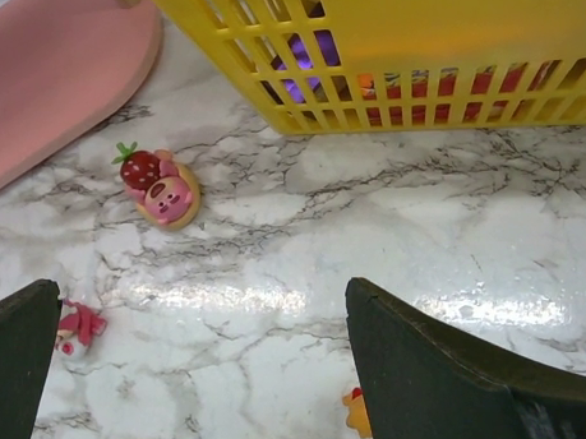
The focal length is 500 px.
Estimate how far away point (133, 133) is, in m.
0.45
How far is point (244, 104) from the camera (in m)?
0.42
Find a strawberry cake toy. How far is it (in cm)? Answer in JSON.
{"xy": [164, 190], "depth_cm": 38.4}
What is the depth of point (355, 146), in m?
0.39
